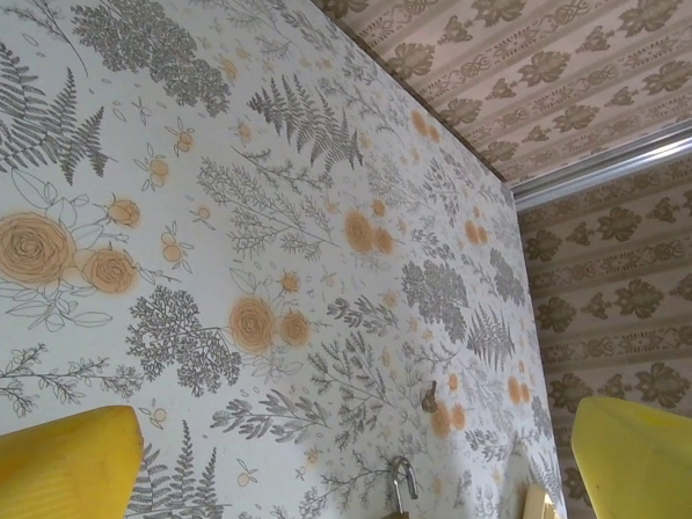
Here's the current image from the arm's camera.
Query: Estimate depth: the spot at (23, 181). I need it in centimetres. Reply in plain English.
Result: The distance between the lens and the spot at (23, 181) is 24.5 cm.
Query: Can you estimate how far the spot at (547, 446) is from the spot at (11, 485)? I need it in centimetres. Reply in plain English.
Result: The spot at (11, 485) and the spot at (547, 446) are 76.4 cm apart.
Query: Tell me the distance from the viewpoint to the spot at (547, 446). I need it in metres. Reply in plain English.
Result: Relative to the camera, the spot at (547, 446) sits at a depth of 0.688 m.
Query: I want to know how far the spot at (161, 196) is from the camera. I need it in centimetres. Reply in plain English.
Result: Relative to the camera, the spot at (161, 196) sits at a depth of 30.6 cm.
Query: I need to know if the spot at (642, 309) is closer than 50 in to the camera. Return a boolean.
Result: True
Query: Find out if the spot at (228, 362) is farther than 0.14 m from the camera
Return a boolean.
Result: True
